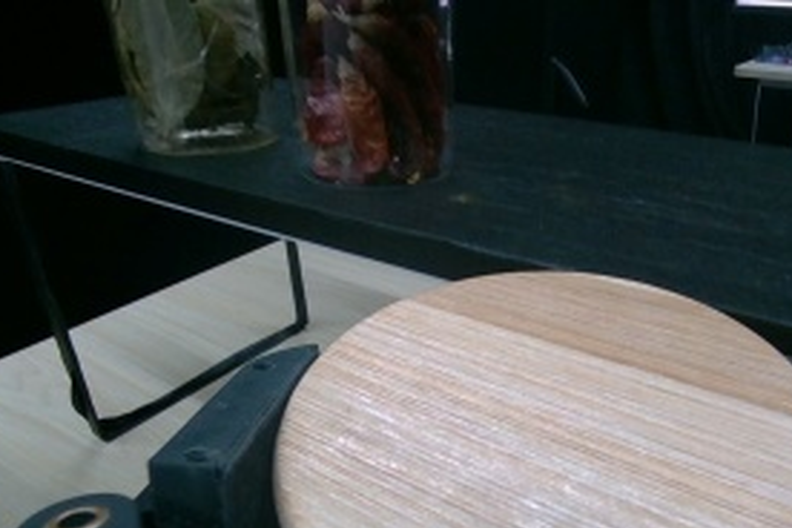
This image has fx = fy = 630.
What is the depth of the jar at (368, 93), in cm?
24.0
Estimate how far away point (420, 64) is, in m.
0.228
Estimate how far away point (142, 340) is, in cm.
56.1
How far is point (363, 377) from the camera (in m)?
0.073
